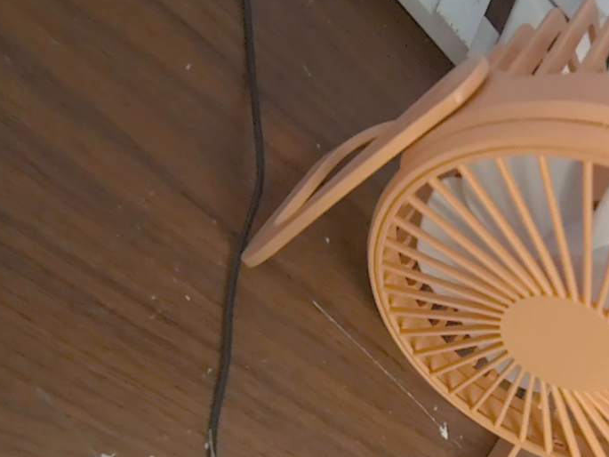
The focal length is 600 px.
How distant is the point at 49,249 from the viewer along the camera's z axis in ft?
0.62

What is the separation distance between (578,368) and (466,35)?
0.433ft

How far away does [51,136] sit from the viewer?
0.20 metres

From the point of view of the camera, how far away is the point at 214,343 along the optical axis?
21.1 cm

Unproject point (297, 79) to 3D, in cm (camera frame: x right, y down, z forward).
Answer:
(-0.1, -5.1, 23.7)

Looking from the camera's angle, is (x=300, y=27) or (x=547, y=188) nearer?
(x=547, y=188)

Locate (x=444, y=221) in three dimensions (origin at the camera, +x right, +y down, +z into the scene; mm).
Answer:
(39, -1, 160)

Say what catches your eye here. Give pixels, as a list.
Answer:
- black cable (225, 324)

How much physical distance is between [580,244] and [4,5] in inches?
6.83

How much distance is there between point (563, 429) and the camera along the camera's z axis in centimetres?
18.8

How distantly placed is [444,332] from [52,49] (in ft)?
0.47

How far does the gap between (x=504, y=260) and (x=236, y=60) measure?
0.12 metres

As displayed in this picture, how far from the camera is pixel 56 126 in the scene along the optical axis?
0.20 metres

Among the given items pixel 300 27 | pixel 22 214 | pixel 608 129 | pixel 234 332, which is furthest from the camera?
pixel 300 27

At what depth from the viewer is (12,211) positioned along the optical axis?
0.19m

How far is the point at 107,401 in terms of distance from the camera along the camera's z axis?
0.19m

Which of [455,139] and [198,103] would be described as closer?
[455,139]

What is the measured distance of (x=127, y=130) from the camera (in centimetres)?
20.8
